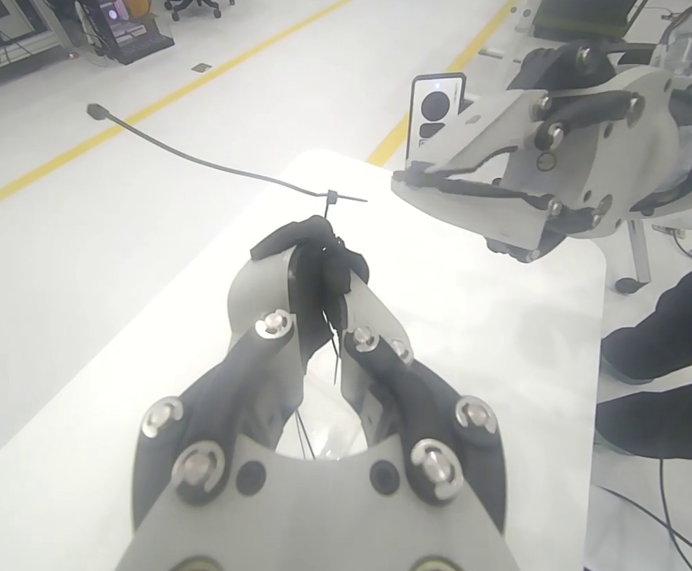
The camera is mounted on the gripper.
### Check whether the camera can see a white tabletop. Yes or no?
yes

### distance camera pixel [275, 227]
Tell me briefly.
The camera is 1.8 feet from pixel [275, 227].

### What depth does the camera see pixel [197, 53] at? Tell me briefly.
Its depth is about 7.3 feet.

